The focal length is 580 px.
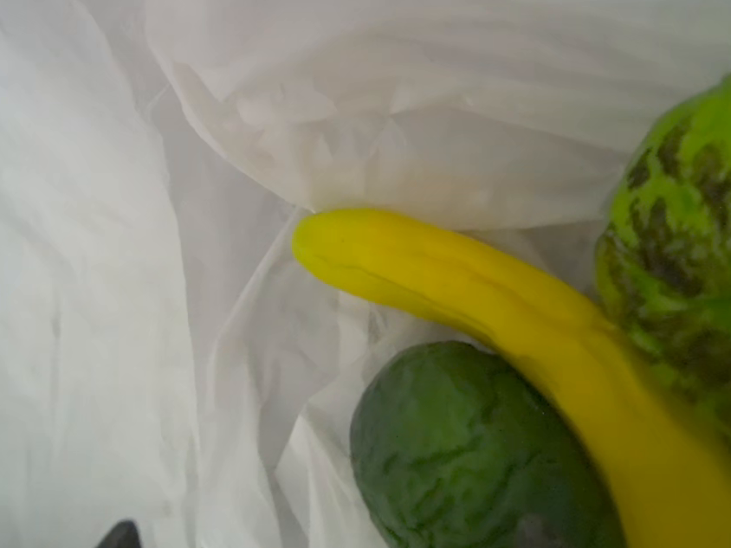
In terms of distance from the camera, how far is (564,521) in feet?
0.442

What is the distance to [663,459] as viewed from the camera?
13.5cm

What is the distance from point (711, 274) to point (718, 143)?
0.024 metres

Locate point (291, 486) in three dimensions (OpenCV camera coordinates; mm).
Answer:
(-27, 70, 213)

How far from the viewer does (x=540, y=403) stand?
5.57 inches

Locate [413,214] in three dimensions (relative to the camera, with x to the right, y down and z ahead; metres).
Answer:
(0.014, -0.018, 0.176)

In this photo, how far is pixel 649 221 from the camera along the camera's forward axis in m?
0.126

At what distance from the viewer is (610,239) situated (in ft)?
0.446

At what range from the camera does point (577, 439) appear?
0.466 ft

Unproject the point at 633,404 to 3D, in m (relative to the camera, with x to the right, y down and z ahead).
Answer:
(0.059, 0.026, 0.136)

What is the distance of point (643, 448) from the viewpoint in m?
0.136

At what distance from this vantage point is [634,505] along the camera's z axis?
138mm

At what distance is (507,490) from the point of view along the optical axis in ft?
0.434
